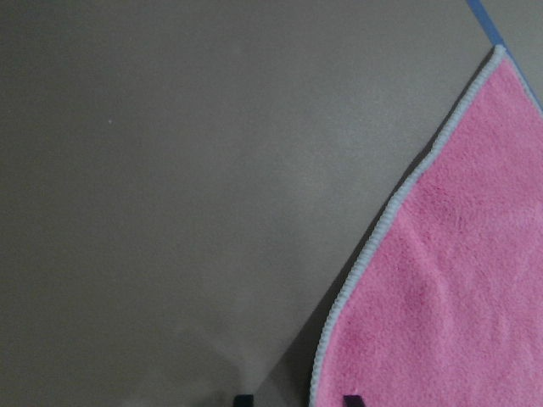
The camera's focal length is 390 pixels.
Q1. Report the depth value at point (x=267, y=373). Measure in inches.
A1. about 6.6in

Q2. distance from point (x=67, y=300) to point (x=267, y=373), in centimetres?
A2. about 8.6cm

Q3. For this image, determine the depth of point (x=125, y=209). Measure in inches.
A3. about 5.7in

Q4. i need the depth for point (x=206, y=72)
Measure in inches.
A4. about 6.2in

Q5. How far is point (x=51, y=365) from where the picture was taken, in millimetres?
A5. about 133mm

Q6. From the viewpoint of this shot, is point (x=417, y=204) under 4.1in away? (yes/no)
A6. no

